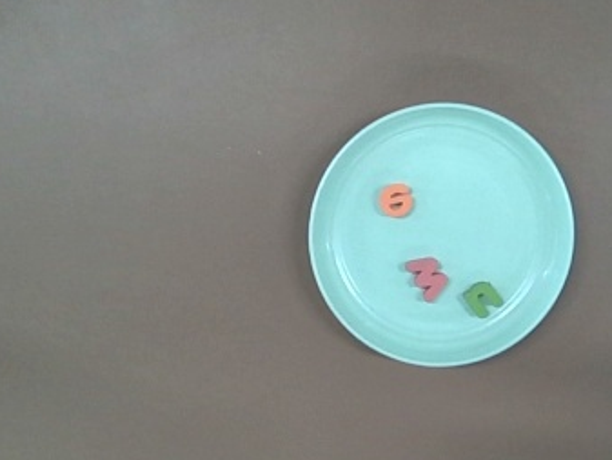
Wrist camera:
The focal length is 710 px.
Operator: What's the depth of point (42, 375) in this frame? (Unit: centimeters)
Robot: About 59.9 centimeters.
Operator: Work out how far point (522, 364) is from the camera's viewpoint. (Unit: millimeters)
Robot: About 545 millimeters.
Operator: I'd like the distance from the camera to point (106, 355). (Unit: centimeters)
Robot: About 59.0 centimeters.
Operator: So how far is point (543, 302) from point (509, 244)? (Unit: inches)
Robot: About 2.0 inches.
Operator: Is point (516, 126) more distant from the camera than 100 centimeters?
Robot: No.
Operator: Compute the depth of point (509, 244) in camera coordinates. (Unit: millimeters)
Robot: About 533 millimeters.
